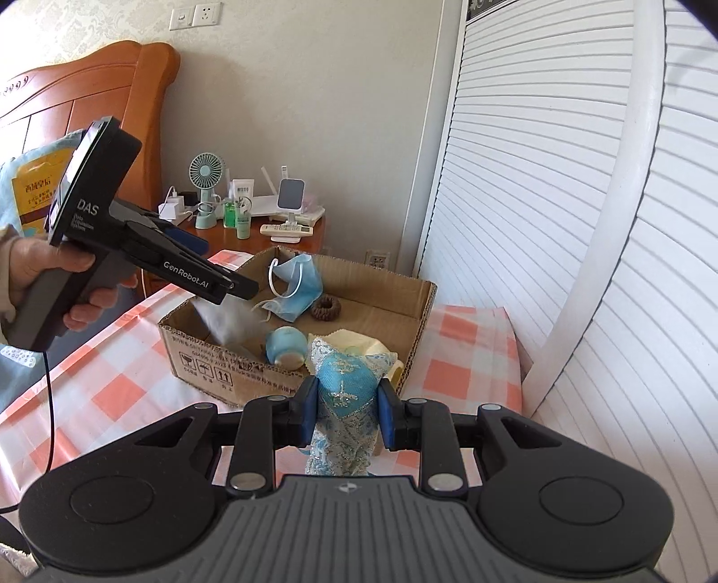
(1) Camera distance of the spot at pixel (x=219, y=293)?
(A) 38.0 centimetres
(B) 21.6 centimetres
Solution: (B)
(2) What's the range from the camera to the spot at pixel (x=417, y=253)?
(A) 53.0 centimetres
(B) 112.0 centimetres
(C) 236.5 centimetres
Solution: (B)
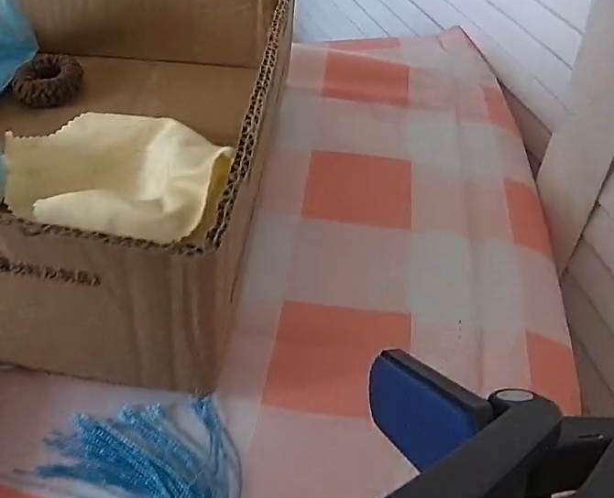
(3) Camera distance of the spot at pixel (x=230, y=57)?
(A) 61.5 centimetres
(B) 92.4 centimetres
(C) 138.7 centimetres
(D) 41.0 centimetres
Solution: (D)
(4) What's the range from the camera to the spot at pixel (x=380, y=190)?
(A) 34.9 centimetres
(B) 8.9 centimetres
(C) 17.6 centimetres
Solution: (A)
